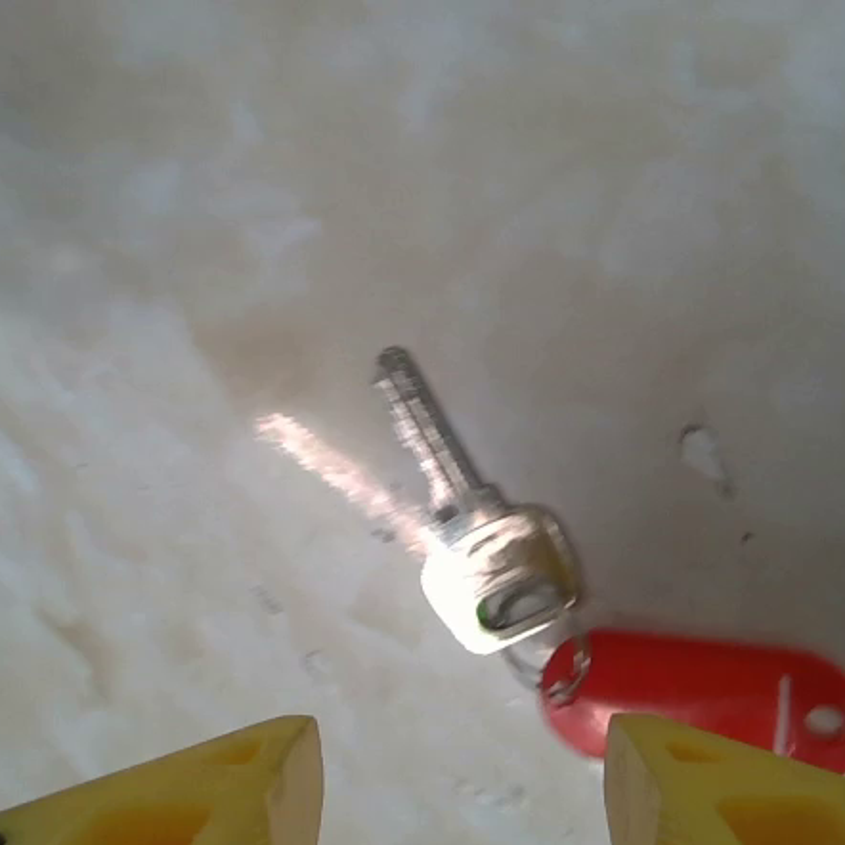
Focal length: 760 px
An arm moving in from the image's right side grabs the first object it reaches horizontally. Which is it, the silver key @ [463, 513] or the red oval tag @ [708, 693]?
The red oval tag
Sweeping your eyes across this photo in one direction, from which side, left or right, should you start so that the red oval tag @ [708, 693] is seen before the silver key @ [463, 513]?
Right
